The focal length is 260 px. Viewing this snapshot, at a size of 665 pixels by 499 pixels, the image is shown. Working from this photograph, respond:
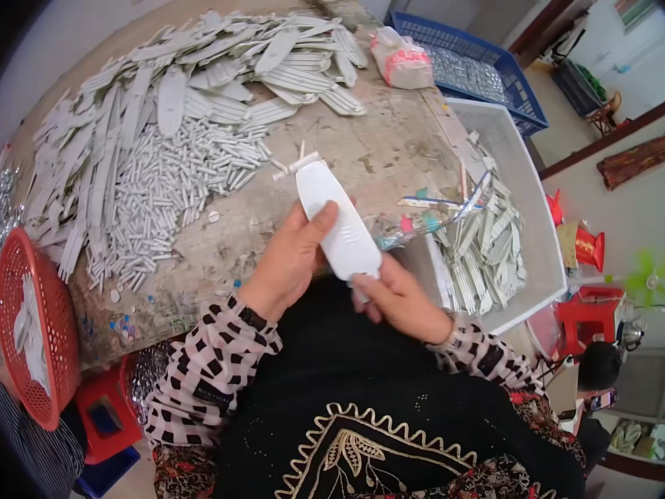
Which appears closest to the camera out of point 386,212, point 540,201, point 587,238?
point 386,212

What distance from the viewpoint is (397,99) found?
0.436m

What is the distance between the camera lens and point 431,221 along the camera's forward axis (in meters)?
0.394

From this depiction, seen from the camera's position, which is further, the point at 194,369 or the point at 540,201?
the point at 540,201

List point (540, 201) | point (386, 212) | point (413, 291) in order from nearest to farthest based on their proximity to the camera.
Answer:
1. point (413, 291)
2. point (386, 212)
3. point (540, 201)

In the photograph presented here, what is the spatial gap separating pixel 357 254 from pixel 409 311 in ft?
0.282

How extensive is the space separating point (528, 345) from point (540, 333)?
7.77 inches

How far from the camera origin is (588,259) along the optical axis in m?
1.029

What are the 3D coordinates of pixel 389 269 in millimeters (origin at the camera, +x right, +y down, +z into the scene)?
(64, 23, 284)

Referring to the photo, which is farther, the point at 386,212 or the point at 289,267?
the point at 386,212

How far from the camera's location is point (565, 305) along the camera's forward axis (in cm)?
119.1

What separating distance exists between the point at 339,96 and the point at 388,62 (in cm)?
12.2

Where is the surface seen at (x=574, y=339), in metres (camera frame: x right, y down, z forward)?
(1.622, 0.621, 1.054)

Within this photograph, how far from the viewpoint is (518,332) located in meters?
1.196

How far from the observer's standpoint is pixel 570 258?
3.633 feet

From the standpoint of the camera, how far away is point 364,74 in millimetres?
442

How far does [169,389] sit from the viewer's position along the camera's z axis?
200mm

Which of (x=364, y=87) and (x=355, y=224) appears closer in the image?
(x=355, y=224)

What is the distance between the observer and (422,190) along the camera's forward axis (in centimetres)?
40.2

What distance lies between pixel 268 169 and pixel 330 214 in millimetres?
189

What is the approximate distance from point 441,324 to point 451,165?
303 millimetres

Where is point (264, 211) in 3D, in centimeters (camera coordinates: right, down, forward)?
(-10.2, -5.6, 36.9)

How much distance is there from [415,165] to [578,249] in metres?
1.623
